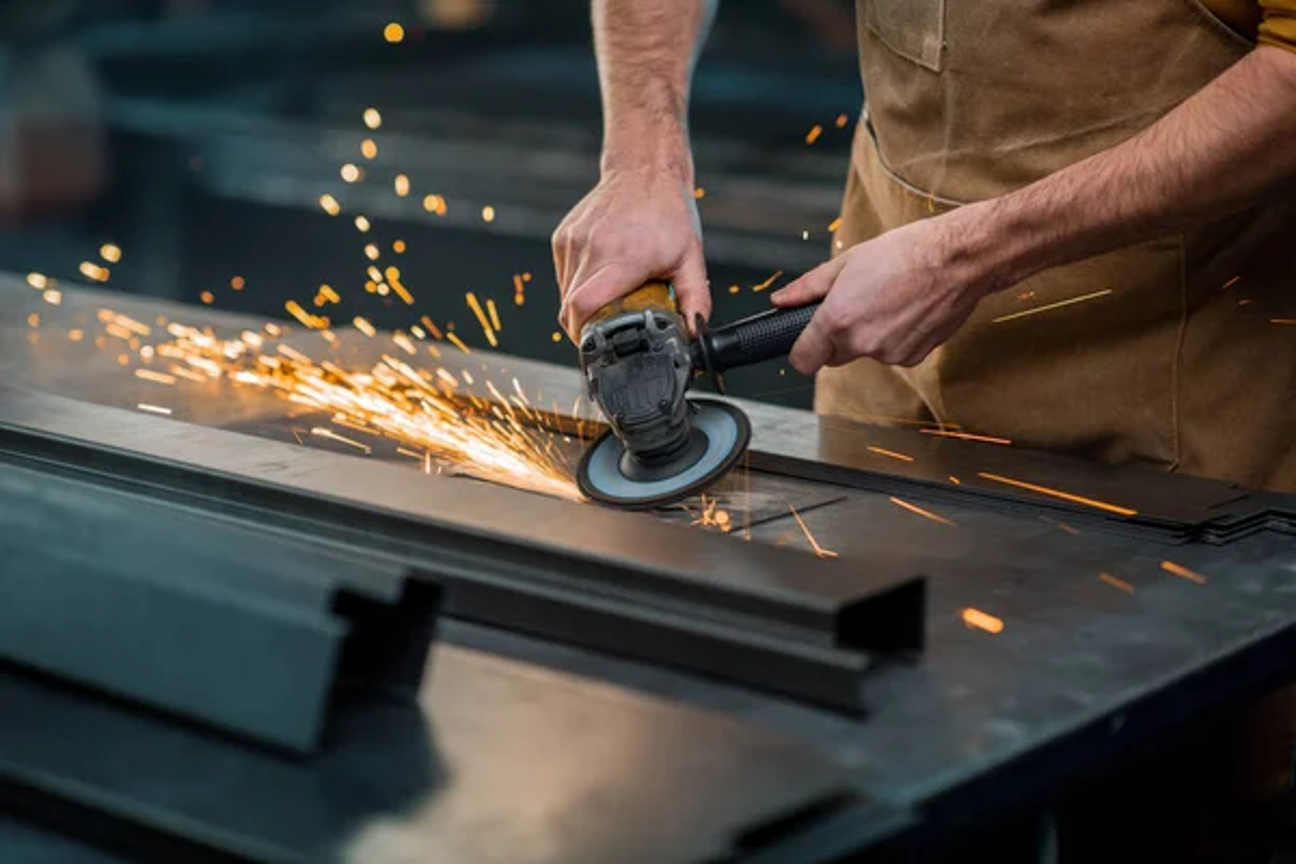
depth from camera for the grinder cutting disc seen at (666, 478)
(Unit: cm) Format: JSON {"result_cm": 196.0}
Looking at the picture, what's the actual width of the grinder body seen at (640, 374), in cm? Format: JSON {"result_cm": 7.2}
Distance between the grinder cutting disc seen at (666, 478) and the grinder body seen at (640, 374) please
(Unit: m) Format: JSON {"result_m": 0.078}
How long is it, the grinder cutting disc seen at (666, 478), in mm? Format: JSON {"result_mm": 124}
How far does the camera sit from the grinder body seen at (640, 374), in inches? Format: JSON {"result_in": 76.0}
